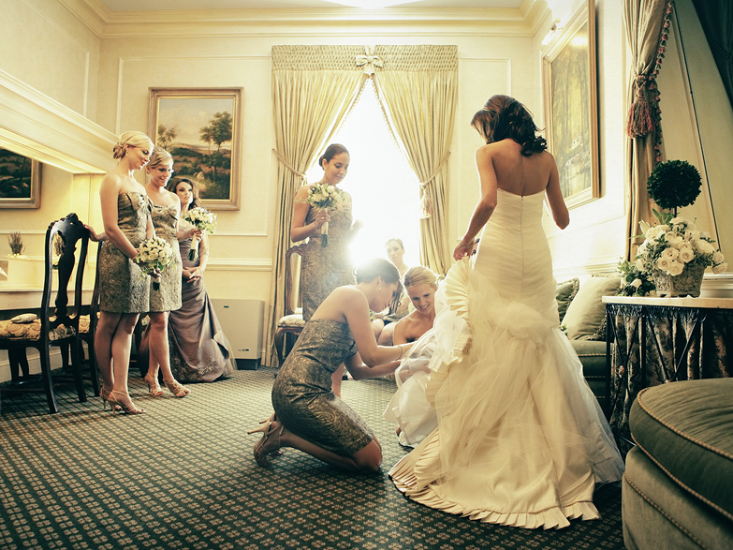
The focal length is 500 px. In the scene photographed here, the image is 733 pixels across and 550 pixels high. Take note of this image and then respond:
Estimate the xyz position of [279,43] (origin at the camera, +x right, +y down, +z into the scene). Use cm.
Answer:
(-110, -290, 617)

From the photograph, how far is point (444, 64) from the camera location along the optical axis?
6.09 meters

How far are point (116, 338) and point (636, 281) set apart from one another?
322cm

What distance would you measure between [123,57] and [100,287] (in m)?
4.22

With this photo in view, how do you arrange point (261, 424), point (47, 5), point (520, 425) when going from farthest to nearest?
1. point (47, 5)
2. point (261, 424)
3. point (520, 425)

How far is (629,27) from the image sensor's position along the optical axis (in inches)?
132

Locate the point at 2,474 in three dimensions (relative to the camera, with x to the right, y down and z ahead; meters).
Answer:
(-1.58, 0.86, 2.07)

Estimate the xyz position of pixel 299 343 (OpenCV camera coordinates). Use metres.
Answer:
(-0.33, 0.34, 2.43)

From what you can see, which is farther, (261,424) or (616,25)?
(616,25)

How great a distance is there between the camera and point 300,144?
606 cm

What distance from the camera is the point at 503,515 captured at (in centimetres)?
183

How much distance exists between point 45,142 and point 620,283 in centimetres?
501

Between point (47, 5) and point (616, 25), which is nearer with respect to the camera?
point (616, 25)

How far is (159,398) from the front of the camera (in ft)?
12.5

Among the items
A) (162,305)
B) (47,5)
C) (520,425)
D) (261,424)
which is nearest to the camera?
(520,425)

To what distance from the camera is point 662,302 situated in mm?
2190

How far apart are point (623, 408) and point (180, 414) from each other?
2.65 meters

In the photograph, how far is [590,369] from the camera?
9.95 feet

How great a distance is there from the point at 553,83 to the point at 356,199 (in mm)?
2515

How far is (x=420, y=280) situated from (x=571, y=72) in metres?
3.25

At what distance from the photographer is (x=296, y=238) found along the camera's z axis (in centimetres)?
336

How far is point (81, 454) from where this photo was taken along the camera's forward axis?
7.83ft

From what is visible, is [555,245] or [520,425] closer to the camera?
[520,425]
